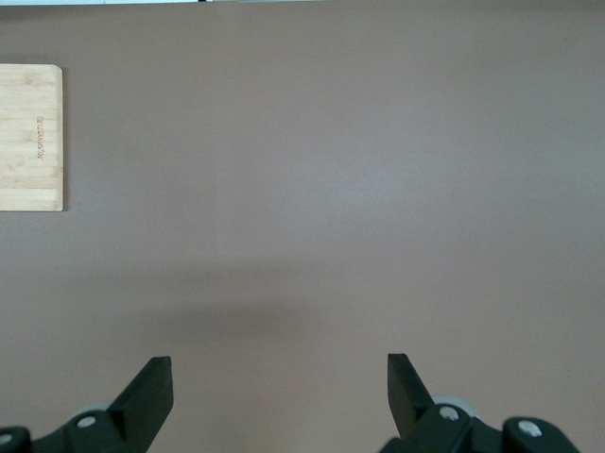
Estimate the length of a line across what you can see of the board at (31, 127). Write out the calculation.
Real size ≈ 24.0 cm
Edge pixels: (31, 64), (31, 210)
Size in pixels = 210 − 64 = 146 px
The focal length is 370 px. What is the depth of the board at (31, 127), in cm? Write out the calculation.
Depth = focal length × real size ÷ size in pixels = 370 × 24.0 ÷ 146 = 60.8 cm
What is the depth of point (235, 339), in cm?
62.2
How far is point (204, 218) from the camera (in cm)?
61.5
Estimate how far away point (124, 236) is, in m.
0.617
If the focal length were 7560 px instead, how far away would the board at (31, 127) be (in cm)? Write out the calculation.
Depth = focal length × real size ÷ size in pixels = 7560 × 24.0 ÷ 146 = 1242.7 cm
